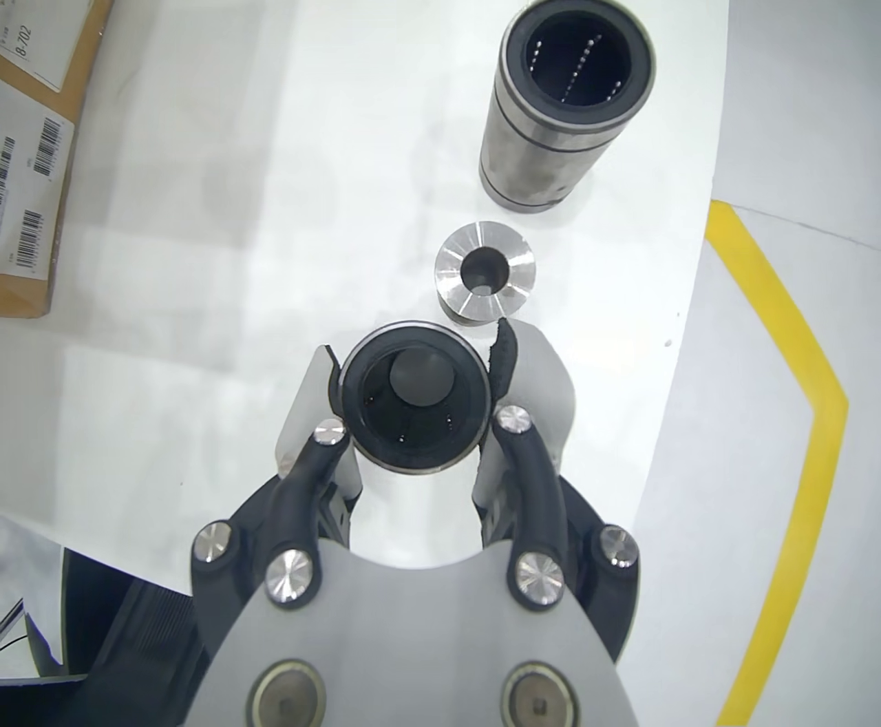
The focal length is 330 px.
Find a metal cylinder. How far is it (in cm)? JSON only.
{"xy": [576, 64], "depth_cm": 11.9}
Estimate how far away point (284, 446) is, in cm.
9.2
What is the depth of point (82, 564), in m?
0.45
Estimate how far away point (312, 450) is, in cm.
8.7
